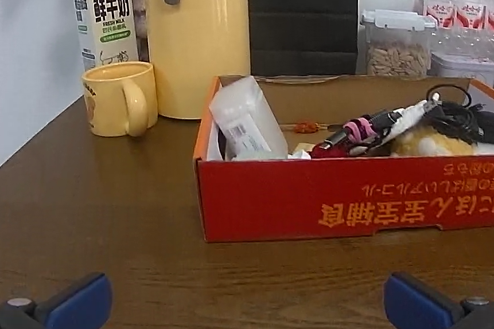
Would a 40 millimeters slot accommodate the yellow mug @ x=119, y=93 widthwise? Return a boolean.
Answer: False
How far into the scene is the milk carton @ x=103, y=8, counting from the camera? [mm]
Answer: ~581 millimeters
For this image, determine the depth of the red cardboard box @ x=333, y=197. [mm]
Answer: ~307 millimeters
